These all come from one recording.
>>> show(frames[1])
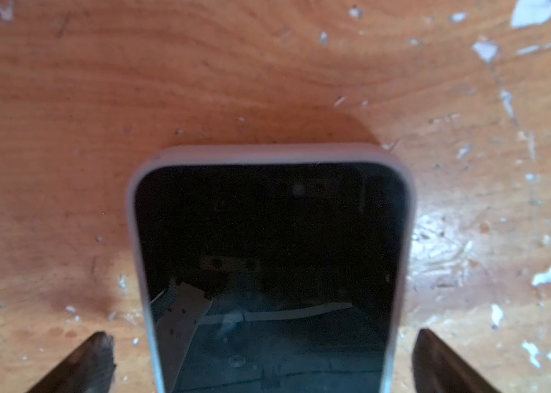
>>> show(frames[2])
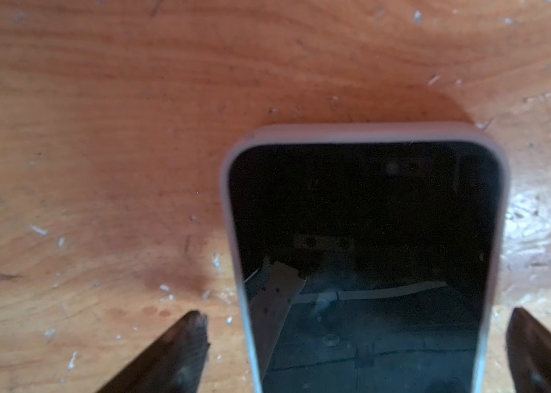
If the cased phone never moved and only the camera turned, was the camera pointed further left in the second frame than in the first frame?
yes

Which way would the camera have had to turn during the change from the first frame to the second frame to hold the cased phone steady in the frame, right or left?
right

